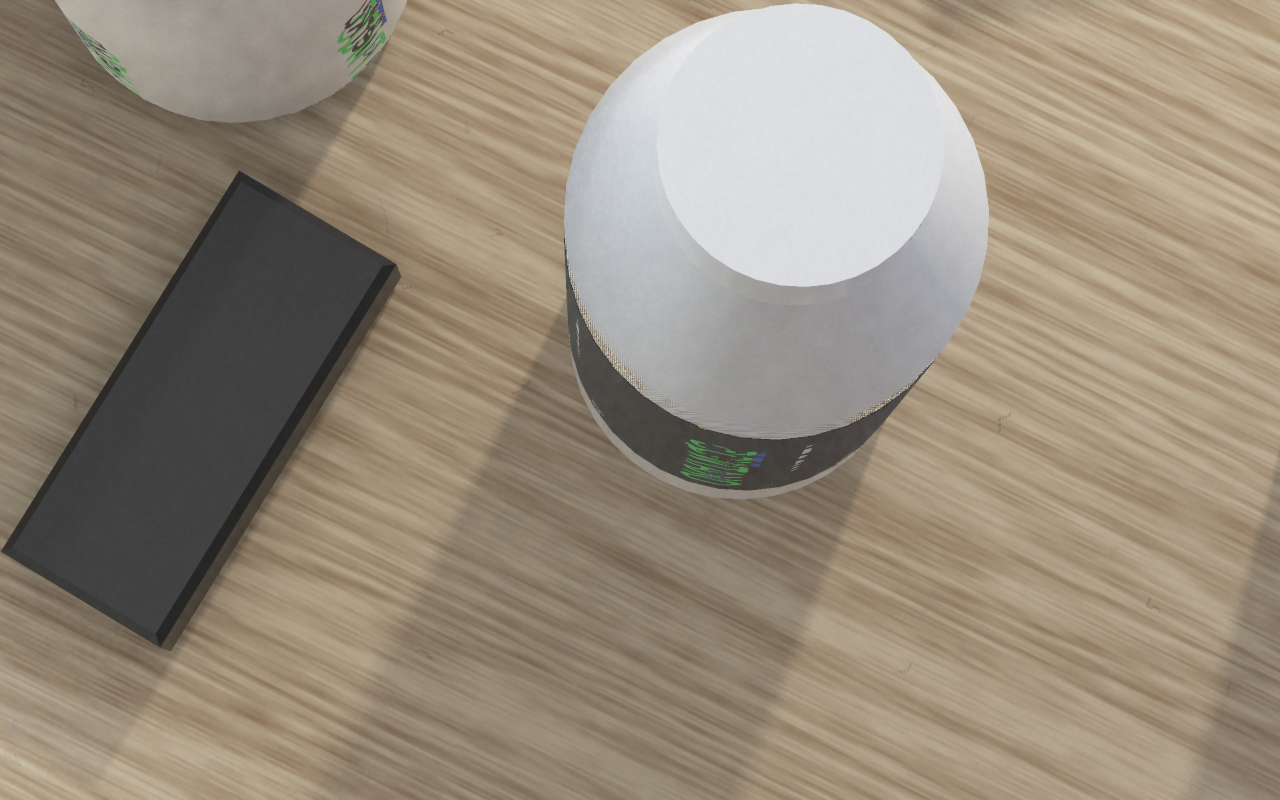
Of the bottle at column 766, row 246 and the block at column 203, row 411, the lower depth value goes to the bottle.
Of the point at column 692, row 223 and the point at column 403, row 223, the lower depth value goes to the point at column 692, row 223.
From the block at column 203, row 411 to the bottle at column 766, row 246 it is 14.2 cm.
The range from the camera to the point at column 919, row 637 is 45.3 cm.
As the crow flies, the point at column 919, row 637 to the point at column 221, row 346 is 10.9 cm.
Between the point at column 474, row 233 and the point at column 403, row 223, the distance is 1.1 cm.
